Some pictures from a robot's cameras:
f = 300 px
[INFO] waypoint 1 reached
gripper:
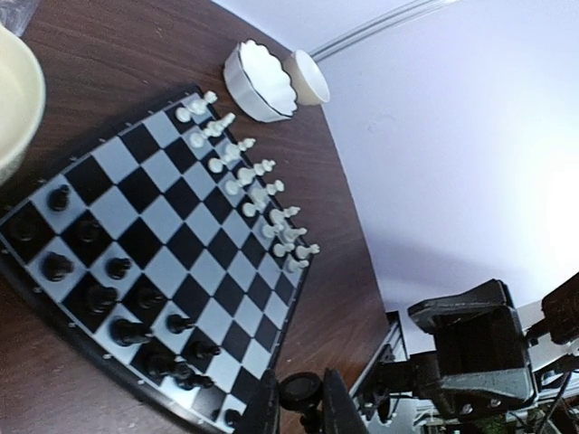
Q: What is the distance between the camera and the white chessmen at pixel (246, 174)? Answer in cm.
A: 33.7cm
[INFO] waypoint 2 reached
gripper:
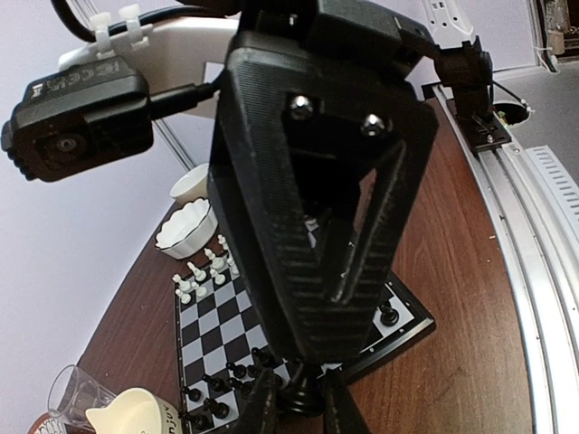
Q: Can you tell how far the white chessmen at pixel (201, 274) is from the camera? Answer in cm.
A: 43.9cm
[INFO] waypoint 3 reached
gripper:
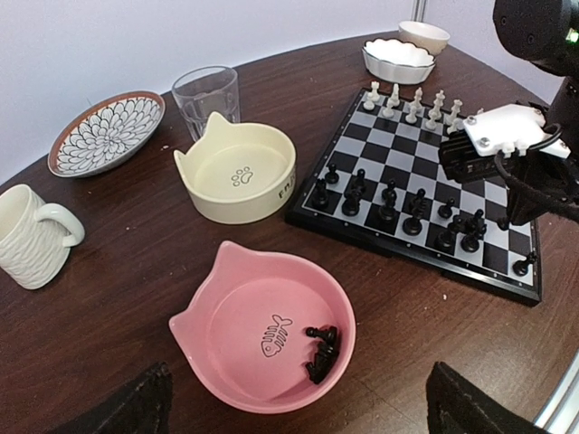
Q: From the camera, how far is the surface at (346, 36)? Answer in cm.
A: 66.7cm
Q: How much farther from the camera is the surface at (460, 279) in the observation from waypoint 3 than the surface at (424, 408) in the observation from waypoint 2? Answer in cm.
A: 5.8cm
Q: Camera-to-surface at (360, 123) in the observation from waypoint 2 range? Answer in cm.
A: 7.8cm
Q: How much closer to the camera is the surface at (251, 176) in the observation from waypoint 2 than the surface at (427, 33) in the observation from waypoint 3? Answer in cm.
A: 49.0cm
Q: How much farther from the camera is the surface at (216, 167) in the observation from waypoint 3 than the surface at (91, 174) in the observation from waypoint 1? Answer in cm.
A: 16.2cm
